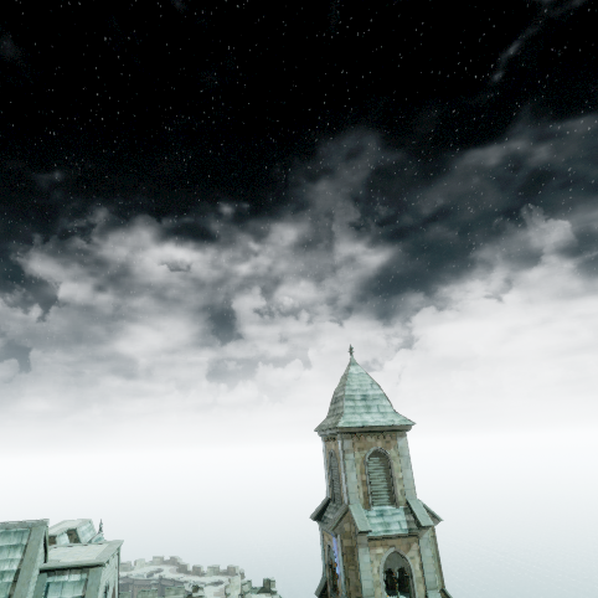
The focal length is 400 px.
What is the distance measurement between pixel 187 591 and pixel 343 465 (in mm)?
53113

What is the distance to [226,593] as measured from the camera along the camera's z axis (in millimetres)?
56703

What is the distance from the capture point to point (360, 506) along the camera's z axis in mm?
26330

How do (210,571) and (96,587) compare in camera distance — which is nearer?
(96,587)

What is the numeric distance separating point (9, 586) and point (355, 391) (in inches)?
944

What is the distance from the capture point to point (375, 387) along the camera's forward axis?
101 ft

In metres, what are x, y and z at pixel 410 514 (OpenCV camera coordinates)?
(7.15, 14.83, 26.79)

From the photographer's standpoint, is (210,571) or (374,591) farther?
(210,571)

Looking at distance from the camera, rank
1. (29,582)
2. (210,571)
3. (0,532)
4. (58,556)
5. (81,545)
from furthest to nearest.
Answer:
(210,571)
(81,545)
(58,556)
(0,532)
(29,582)

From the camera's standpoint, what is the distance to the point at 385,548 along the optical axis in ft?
82.8

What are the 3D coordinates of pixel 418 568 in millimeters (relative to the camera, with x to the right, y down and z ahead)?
(7301, 17417, 25306)

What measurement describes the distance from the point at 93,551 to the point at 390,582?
2129 centimetres

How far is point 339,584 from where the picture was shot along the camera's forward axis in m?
25.7

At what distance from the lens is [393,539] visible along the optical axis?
25512mm

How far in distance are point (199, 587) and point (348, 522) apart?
29626 millimetres

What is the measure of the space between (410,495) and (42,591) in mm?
23207

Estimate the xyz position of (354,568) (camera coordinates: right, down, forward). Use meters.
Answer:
(3.28, 17.39, 24.91)

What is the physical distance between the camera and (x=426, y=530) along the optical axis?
26.2m

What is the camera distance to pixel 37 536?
860 inches

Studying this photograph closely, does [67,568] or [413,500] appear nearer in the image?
[67,568]

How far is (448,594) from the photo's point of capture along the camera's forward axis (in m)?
25.7

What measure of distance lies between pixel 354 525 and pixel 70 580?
17319 millimetres

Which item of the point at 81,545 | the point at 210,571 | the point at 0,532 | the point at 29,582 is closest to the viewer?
the point at 29,582
